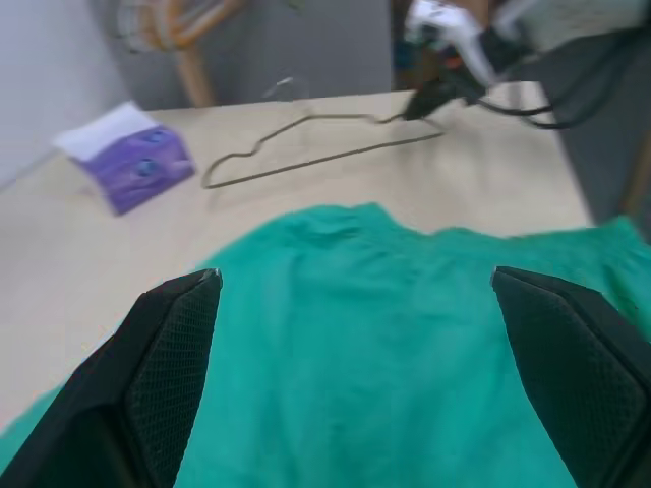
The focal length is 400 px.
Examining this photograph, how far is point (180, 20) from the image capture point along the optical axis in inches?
23.07

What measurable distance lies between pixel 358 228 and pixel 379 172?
134 millimetres

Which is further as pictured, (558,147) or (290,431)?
(558,147)

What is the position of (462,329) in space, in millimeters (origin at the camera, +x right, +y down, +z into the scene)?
(86, 53, 255)

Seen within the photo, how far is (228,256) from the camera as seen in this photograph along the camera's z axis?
35.5cm

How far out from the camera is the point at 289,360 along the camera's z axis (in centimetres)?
27.1

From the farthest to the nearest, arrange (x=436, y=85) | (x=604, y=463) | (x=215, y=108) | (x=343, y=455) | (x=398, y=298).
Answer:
1. (x=215, y=108)
2. (x=436, y=85)
3. (x=398, y=298)
4. (x=343, y=455)
5. (x=604, y=463)

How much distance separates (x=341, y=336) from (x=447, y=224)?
16.1 centimetres

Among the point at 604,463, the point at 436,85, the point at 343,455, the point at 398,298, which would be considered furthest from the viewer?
the point at 436,85

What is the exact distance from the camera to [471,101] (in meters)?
0.40

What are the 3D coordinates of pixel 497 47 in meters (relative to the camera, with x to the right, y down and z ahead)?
(0.155, -0.180, 0.359)

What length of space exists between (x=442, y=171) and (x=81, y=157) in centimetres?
42.8

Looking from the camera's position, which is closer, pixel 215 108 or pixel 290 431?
pixel 290 431

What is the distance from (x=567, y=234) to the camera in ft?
1.00

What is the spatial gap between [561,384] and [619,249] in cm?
25.9

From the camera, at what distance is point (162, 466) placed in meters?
0.07

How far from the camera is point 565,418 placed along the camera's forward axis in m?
0.07

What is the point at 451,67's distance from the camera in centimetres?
37.8

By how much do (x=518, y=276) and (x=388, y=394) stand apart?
0.17 meters

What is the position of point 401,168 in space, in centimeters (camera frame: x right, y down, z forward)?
(8.6, -8.9, 45.9)

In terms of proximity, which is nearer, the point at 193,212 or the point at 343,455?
the point at 343,455

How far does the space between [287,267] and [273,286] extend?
0.02 m

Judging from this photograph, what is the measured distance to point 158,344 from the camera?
6.7 cm
